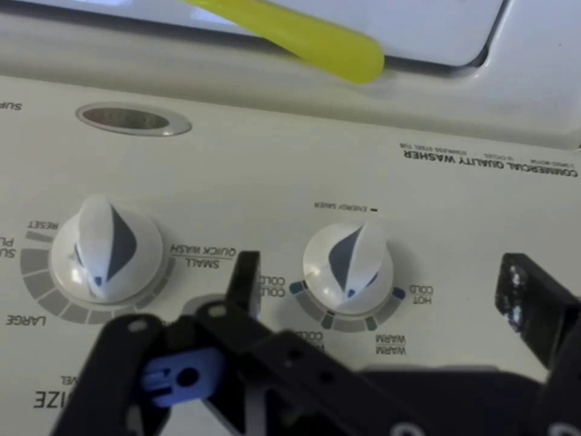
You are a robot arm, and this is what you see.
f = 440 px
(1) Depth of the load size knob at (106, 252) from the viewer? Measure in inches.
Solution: 5.8 in
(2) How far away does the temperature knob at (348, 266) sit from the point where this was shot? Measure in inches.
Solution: 6.6 in
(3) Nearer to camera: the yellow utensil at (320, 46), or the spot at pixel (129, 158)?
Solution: the spot at pixel (129, 158)
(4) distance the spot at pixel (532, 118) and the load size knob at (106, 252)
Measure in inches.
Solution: 9.7 in
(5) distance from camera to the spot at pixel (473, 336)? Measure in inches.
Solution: 7.4 in
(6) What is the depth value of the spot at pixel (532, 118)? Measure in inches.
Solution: 10.4 in
